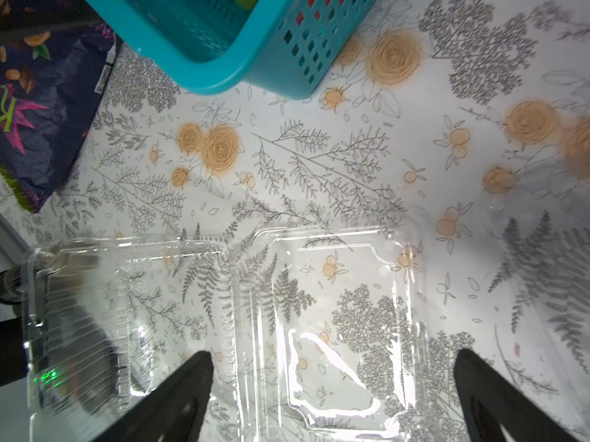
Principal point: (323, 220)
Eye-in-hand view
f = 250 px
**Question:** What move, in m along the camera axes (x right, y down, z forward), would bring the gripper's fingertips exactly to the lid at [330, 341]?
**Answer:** (0.000, 0.041, 0.110)

